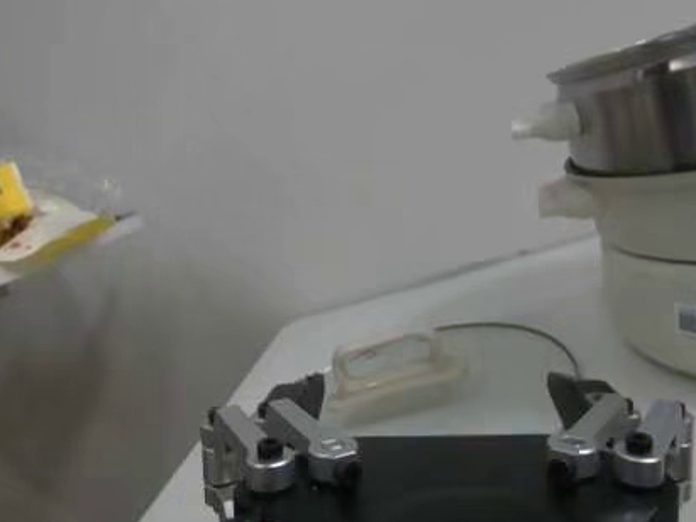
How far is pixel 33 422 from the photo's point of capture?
97.8cm

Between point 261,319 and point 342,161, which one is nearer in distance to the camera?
point 342,161

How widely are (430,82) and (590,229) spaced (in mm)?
283

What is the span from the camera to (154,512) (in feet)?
1.481

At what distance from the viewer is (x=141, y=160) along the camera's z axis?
79.9 centimetres

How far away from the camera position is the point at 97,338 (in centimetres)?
90.2

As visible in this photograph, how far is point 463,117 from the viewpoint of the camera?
2.273 ft

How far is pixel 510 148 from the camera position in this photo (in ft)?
2.271

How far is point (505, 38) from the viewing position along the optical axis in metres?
0.654

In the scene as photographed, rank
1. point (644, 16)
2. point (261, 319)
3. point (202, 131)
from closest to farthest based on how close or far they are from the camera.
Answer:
point (644, 16) < point (202, 131) < point (261, 319)

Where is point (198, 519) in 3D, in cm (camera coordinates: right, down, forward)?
(-10.6, 18.6, 41.6)

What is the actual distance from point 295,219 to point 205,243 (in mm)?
139

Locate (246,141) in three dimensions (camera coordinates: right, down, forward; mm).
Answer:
(-134, -160, 760)

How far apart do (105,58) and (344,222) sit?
0.381 metres

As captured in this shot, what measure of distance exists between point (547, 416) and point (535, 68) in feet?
1.481

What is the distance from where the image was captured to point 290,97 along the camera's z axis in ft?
2.398

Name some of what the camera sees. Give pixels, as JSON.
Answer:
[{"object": "glass lid", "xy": [512, 360]}]

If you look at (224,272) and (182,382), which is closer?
(224,272)
